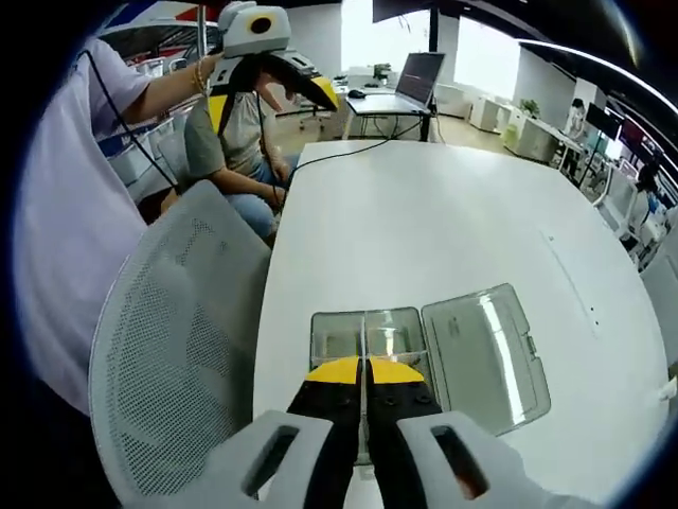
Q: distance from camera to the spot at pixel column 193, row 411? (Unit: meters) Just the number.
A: 0.154
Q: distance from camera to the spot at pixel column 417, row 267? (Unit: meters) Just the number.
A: 0.329
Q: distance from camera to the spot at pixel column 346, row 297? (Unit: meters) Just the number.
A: 0.297
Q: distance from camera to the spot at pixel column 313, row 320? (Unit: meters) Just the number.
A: 0.224
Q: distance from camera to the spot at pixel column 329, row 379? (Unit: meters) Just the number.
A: 0.087
